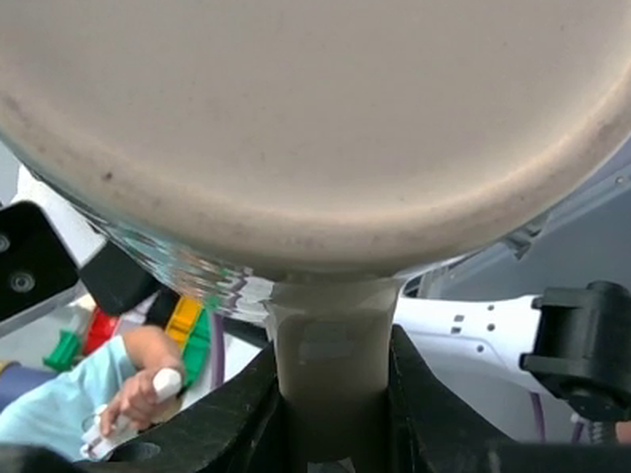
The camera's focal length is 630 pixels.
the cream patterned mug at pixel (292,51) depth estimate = 2.2 in.
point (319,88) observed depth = 2.2 in.
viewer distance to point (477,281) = 35.6 in.
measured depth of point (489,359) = 18.1 in.
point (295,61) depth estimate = 2.2 in.
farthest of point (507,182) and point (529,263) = Point (529,263).
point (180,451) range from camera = 2.9 in.
